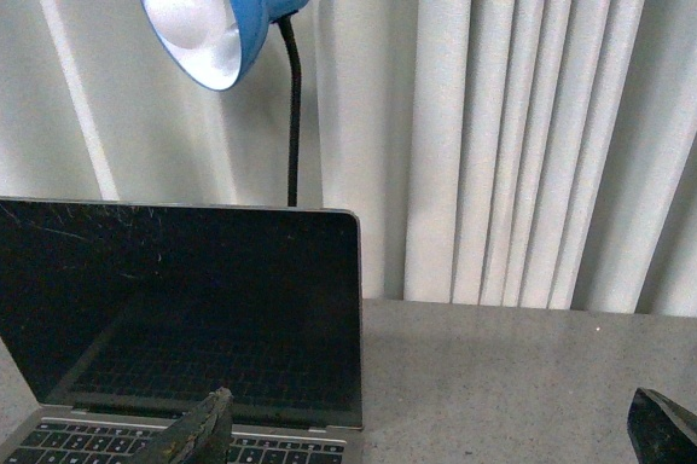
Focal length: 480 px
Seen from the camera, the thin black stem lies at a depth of 42.2 centimeters.
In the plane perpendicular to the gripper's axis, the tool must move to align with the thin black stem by 9.7 centimeters to the left and 6.4 centimeters up.
